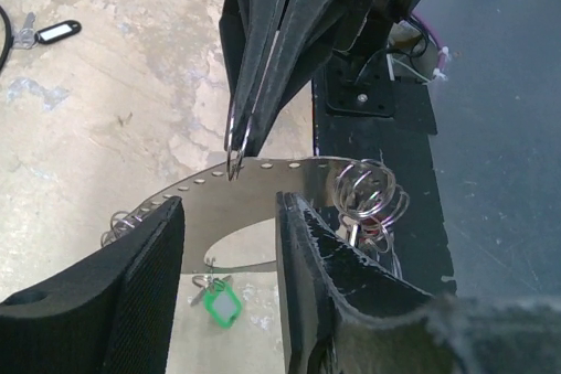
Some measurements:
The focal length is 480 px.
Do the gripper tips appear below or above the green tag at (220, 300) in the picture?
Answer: Above.
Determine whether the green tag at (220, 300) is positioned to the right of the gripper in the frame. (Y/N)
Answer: N.
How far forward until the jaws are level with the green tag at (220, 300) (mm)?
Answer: Around 56 mm.
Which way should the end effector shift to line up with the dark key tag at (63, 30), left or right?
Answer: Left.
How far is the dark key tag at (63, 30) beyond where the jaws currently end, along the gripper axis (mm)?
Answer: Around 318 mm.
